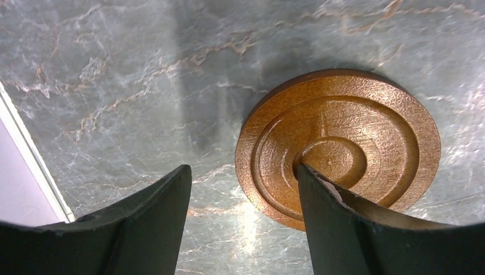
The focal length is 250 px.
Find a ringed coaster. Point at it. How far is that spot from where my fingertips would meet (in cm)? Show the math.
Where the fingertips would meet: pixel (243, 169), depth ~ 14.9 cm
Ringed coaster: pixel (339, 121), depth ~ 12.8 cm
Forward = object depth - fingertip depth = 12.8 - 14.9 = -2.1 cm
Right of the fingertips ~ 5.0 cm
Down from the fingertips ~ -2.7 cm
Straight-line distance = sqrt(forward**2 + right**2 + down**2) = sqrt((-2.1)**2 + 5.0**2 + (-2.7)**2) = 6.1 cm
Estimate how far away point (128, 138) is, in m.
0.16
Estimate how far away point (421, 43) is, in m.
0.11
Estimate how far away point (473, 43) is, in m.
0.11
